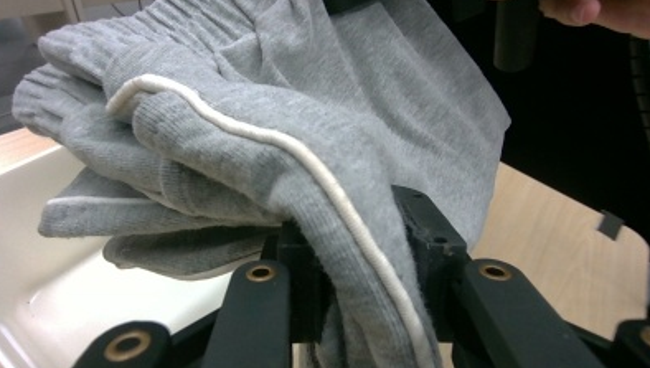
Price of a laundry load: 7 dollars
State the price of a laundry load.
7 dollars
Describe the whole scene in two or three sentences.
A black gripper is holding a bunched-up grey garment with white piping. Below it are a white tray and a light wood-coloured tabletop. Part of a person's hand shows at the top right, against a dark background.
Which would the camera see as farther away: the spot at x=139, y=274 or the spot at x=65, y=14?
the spot at x=65, y=14
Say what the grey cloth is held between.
The grey cloth is held between the black jaws of the gripper.
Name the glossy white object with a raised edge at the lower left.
A white tray
